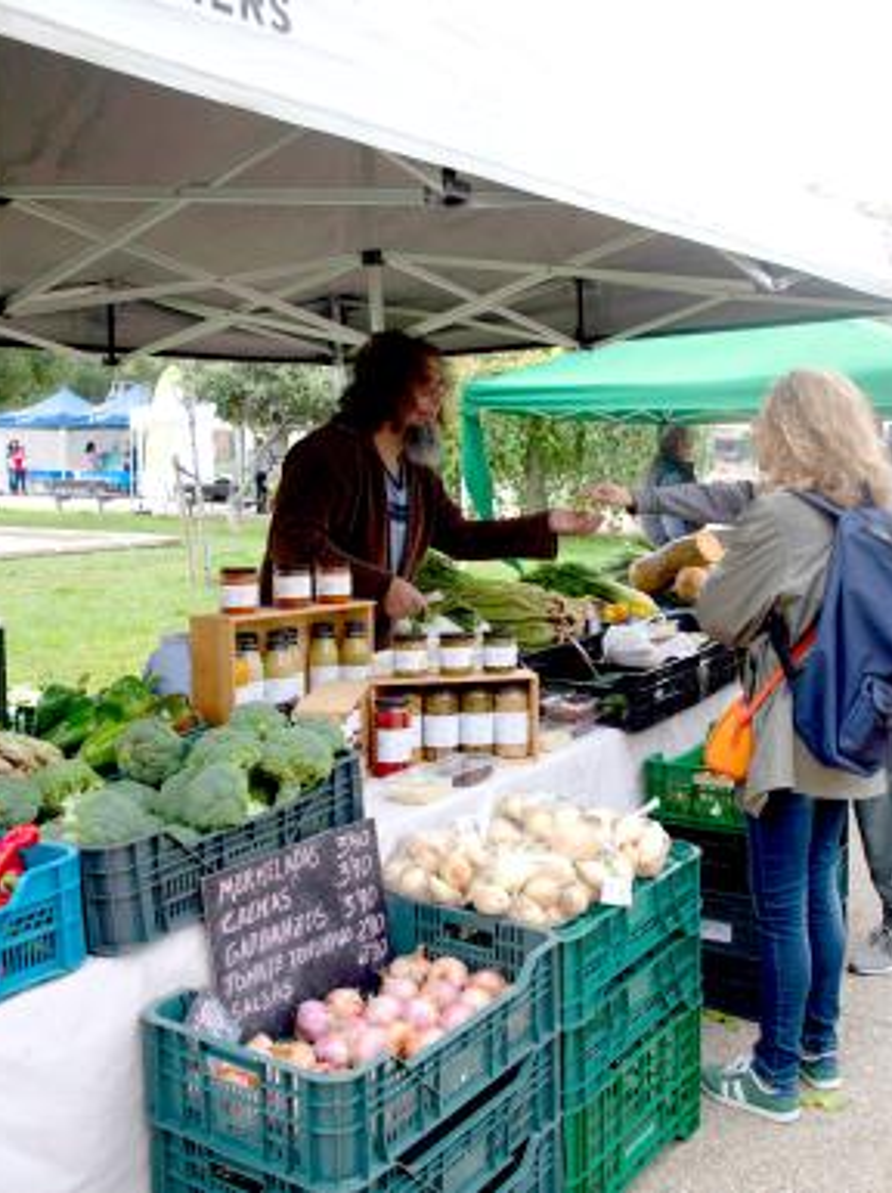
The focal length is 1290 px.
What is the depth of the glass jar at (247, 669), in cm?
324.4
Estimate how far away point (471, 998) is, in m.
2.549
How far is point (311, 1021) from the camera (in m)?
2.523
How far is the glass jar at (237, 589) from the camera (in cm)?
329.3
